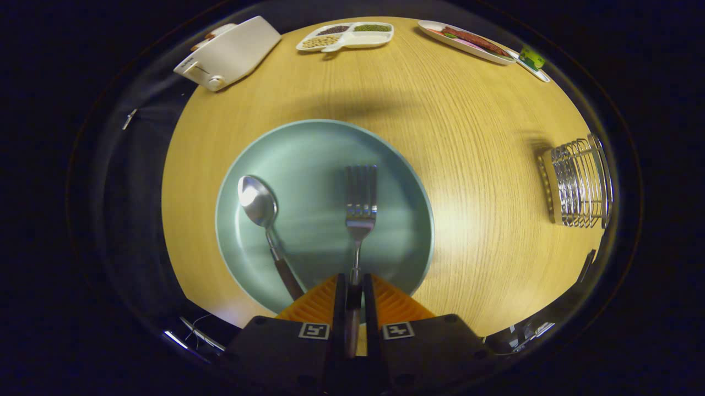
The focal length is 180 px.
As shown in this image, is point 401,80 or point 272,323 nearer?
point 272,323

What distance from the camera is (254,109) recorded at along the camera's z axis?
186 millimetres

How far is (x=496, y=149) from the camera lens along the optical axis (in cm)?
13.3

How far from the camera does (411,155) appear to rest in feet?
0.488

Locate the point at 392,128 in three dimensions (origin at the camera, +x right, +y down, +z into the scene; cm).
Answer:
(3.3, -8.2, 15.2)

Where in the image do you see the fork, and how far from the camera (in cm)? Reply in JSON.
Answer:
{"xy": [361, 212], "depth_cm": 14.0}

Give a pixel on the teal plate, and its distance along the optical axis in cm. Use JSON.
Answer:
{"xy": [309, 148], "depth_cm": 15.3}

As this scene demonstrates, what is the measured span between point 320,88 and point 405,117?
11.0 centimetres

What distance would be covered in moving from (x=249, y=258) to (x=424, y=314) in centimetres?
16.4

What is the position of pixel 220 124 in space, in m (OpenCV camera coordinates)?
(-0.217, -0.148, 0.197)

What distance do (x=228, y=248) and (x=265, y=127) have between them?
163mm

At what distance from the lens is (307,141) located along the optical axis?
15.1 centimetres

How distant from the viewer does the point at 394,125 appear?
15.2 centimetres

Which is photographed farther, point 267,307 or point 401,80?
point 401,80

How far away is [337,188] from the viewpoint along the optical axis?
0.152 m

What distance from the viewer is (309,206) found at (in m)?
0.157

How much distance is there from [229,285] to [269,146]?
0.715 feet

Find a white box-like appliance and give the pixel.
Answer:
(228, 52)

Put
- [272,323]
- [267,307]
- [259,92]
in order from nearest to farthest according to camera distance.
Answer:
[272,323] < [267,307] < [259,92]

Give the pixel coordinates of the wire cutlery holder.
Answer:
[578, 183]

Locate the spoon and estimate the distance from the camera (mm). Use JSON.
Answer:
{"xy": [259, 206], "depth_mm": 155}

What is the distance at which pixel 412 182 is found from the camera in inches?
4.92
